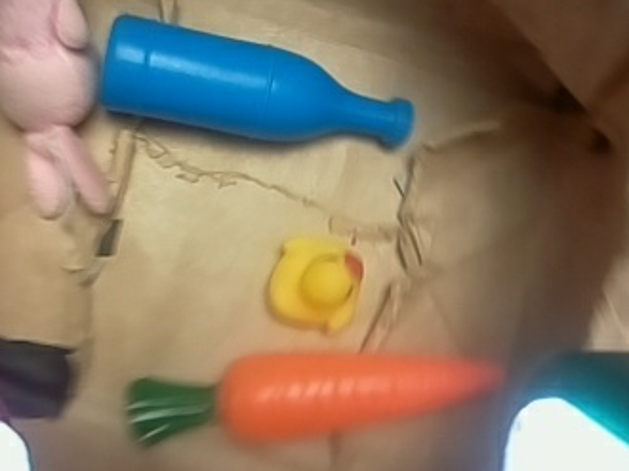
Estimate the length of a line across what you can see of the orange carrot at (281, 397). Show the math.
Real span ≈ 12.8 cm
Edges: (128, 403), (492, 390)
Span in the image = sqrt((492 - 128)^2 + (403 - 390)^2) = 364 px
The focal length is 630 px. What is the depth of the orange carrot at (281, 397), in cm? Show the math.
Depth = focal length * real span / span in the image = 630 * 12.8 / 364 = 22.2 cm
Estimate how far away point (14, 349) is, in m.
0.22
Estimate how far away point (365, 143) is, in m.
0.24
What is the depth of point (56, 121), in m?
0.21
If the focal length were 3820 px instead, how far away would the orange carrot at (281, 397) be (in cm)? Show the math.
Depth = focal length * real span / span in the image = 3820 * 12.8 / 364 = 134.3 cm
